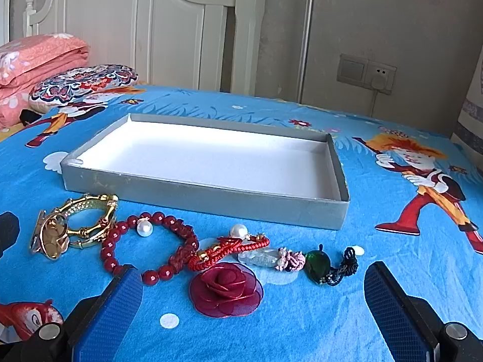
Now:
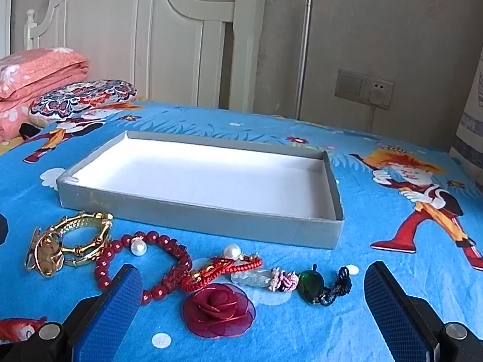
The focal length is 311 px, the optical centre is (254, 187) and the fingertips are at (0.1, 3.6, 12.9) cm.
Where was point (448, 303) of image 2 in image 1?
[452, 285]
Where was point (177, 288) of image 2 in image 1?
[184, 268]
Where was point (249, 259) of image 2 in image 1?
[256, 239]
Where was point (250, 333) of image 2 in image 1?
[258, 313]
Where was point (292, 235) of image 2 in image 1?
[298, 216]
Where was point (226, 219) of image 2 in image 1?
[231, 199]
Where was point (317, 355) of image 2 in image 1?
[324, 334]
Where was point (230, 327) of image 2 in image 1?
[238, 306]
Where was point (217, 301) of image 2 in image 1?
[225, 280]
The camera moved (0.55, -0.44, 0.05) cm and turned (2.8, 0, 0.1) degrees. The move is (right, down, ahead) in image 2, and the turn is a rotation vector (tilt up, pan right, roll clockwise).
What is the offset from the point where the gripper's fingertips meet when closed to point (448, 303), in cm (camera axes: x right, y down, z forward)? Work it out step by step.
Match in image 1: (452, 285)
Lens distortion: too large to triangulate
Estimated depth: about 21.8 cm
Right of the camera: about 16.9 cm
Down from the camera: about 10.1 cm
Offset = (right, down, depth) - fingertips = (16.9, 10.1, 21.8) - (0.1, 3.6, 12.9) = (16.8, 6.5, 8.9) cm
Between the fingers? no
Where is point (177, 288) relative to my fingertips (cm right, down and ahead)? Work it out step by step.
Match in image 1: (184, 268)
Lens distortion: small
With the camera's turn undone = (184, 268) rotated by (-2.8, 0, -0.1) degrees = (183, 285)
Parallax in x = 183 - 177 = 6 px, too small to triangulate
Estimated depth: about 22.3 cm
Right of the camera: about -5.9 cm
Down from the camera: about 7.7 cm
Offset = (right, down, depth) - fingertips = (-5.9, 7.7, 22.3) - (0.1, 3.6, 12.9) = (-6.0, 4.1, 9.4) cm
Between the fingers? no
